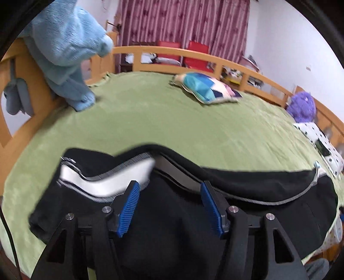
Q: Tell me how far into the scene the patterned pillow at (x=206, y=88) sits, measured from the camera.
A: Roughly 571 millimetres.
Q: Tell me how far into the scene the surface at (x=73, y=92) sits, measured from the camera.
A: Roughly 381 millimetres.
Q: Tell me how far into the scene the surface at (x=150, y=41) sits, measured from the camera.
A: Roughly 1608 millimetres.
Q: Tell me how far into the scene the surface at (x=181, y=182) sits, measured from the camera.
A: Roughly 197 millimetres.
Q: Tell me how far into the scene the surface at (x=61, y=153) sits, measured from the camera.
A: Roughly 250 millimetres.
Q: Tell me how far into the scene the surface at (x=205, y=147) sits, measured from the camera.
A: Roughly 341 millimetres.
